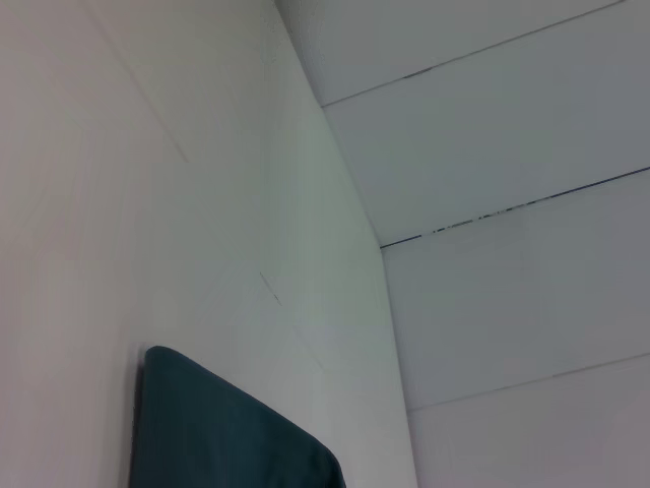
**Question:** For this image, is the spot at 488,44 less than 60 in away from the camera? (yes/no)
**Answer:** Yes

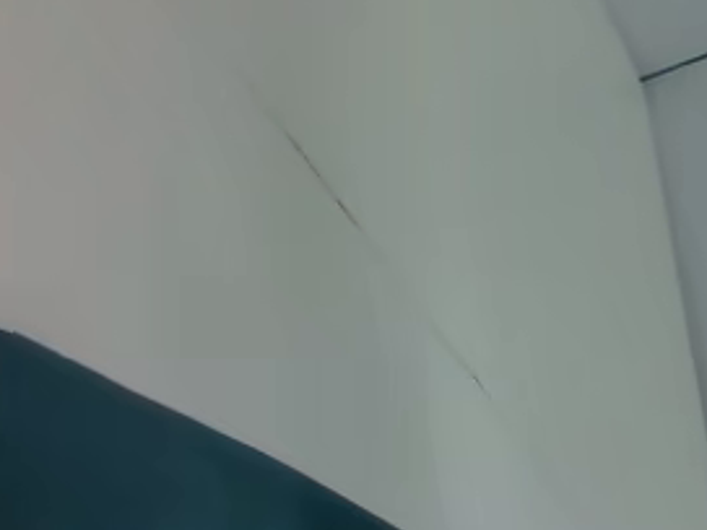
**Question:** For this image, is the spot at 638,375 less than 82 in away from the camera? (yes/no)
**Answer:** Yes

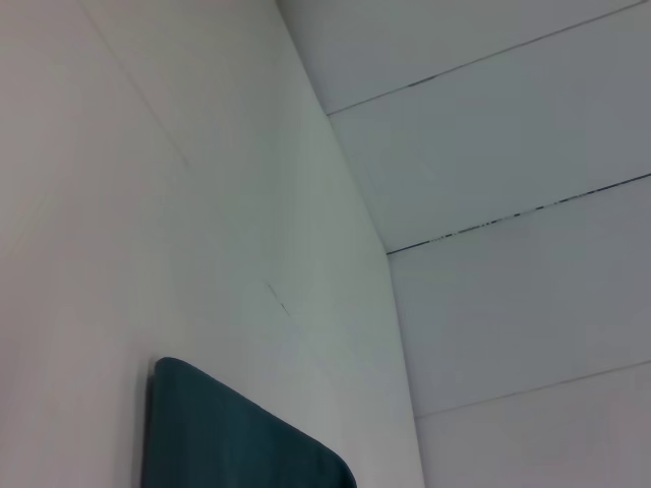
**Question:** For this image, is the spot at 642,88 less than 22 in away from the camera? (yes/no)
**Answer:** No

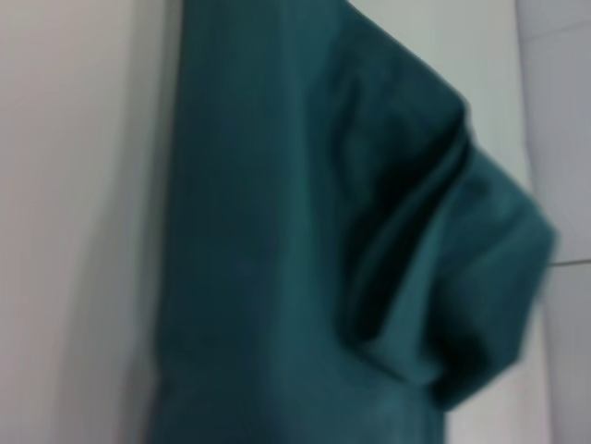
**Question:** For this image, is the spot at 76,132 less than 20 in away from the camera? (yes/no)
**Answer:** Yes

